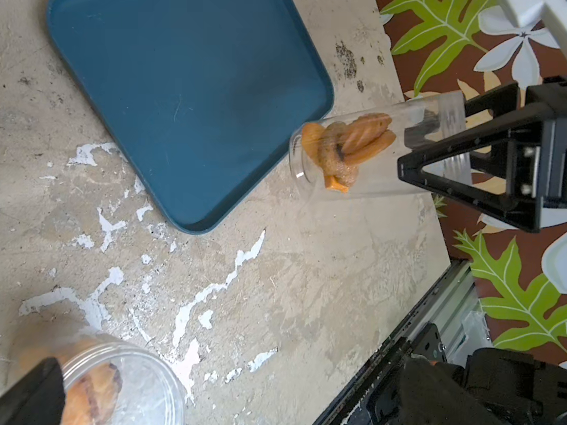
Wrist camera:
Measured from the camera, the farther of the jar at x=358, y=151 and pixel x=400, y=308 is pixel x=400, y=308.
The estimated distance from pixel x=57, y=119 to the jar at x=358, y=151 is 228 millimetres.
Of pixel x=57, y=119 and pixel x=298, y=424, the one with the larger depth is pixel x=298, y=424.
Pixel x=401, y=6 sits 681 millimetres from the camera.
Pixel x=197, y=132 appears at a camera distance of 321 millimetres.
The picture puts pixel x=340, y=61 at a depth of 523 millimetres.
Pixel x=432, y=310 appears at a camera distance of 607 millimetres.
